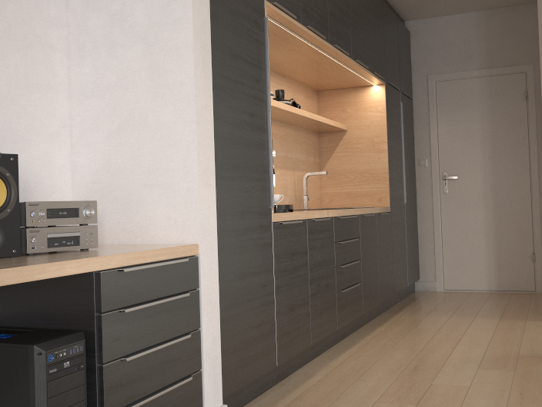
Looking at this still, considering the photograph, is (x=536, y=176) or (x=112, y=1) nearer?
(x=112, y=1)

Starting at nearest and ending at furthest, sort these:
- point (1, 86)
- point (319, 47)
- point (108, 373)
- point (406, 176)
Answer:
point (108, 373)
point (1, 86)
point (319, 47)
point (406, 176)

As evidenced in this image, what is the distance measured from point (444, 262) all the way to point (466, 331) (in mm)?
2167

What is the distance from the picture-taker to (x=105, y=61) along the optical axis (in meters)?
2.77

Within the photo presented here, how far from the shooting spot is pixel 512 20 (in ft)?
21.3

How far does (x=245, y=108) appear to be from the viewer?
3.06 meters

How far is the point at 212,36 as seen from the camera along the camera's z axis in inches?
109

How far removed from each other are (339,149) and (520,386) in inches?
118

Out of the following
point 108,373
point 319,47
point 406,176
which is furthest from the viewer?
point 406,176

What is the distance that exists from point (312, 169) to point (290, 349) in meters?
2.51

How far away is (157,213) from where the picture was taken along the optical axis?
8.81ft

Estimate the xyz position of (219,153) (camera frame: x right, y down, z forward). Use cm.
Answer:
(-21, -20, 280)

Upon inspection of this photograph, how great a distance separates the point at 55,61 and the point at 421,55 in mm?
4786

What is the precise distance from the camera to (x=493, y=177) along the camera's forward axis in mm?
6581

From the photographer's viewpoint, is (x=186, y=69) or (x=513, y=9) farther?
(x=513, y=9)

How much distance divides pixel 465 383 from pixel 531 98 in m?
3.91

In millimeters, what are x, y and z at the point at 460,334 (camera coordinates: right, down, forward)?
(1253, 861, 4570)

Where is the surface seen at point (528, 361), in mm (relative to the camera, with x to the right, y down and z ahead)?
(1387, 852, 3743)

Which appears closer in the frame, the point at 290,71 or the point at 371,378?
the point at 371,378

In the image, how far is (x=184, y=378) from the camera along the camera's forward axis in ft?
8.14

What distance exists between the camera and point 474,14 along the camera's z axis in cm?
663

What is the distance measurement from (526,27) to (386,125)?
1887mm

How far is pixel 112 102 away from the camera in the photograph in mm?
2762
